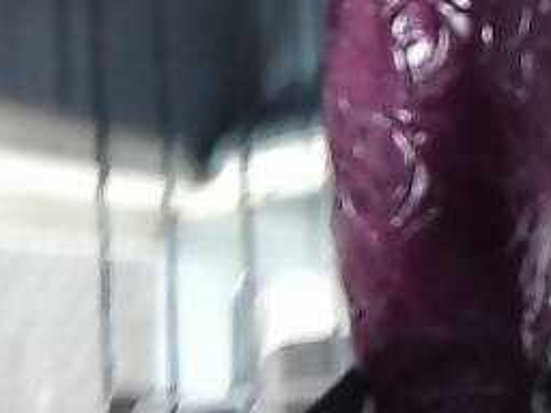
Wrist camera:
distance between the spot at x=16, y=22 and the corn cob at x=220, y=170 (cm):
no corn cob visible
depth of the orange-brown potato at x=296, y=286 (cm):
not in this picture
